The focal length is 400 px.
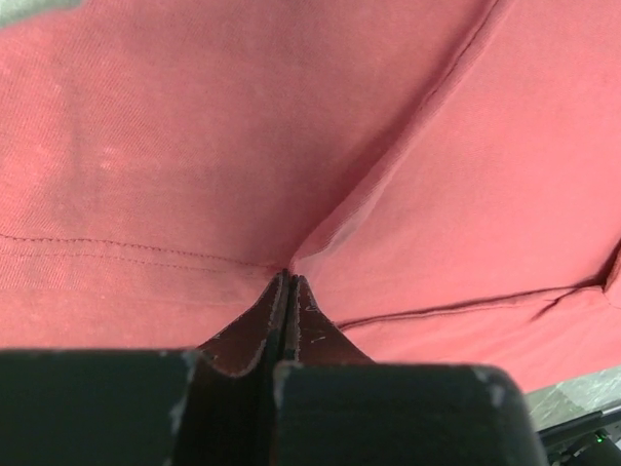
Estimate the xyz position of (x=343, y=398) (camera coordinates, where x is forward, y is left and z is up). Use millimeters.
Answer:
(31, -3, -13)

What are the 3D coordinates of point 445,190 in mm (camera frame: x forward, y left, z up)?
(182, -61, 19)

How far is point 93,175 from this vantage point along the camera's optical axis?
0.12 meters

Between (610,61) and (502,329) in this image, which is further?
(502,329)

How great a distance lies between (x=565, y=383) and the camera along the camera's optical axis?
0.37m

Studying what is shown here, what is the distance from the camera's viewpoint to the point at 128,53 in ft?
0.35

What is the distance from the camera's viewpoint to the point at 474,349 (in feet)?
0.86

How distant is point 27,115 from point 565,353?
379mm

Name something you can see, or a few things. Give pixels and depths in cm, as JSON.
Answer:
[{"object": "red fabric", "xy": [413, 141], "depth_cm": 15.6}]

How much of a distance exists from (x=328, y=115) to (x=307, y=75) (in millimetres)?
16

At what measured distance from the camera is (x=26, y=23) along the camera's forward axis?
0.314 feet

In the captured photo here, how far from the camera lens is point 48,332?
0.492 feet

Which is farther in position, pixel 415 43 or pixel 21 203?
pixel 415 43

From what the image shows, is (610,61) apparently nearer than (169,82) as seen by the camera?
No

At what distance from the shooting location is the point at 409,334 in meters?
0.23

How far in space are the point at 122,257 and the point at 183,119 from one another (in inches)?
2.21

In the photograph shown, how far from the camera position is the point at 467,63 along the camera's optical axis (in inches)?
5.75

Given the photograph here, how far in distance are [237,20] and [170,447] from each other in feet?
0.37
